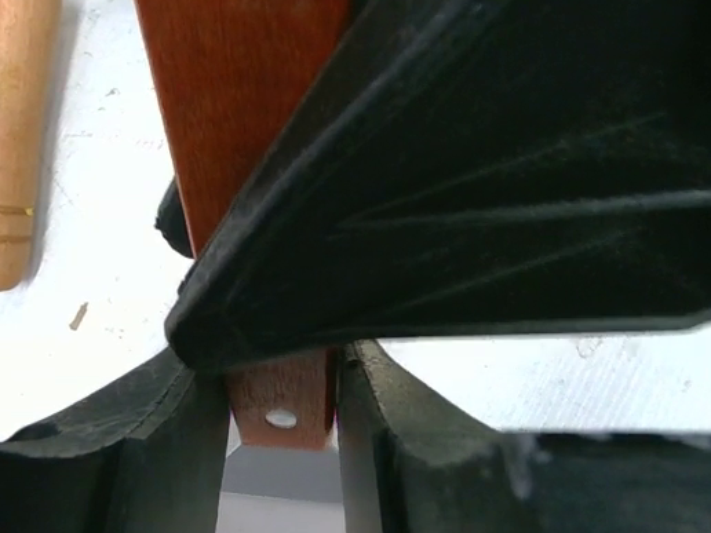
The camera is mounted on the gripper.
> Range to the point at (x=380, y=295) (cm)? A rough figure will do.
8 cm
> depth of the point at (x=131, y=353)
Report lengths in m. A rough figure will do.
0.24 m
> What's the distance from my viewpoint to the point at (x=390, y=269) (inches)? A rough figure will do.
3 in
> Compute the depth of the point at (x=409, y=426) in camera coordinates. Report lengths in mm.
78 mm
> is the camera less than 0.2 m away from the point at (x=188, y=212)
yes
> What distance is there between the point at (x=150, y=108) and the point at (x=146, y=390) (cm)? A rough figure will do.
17 cm
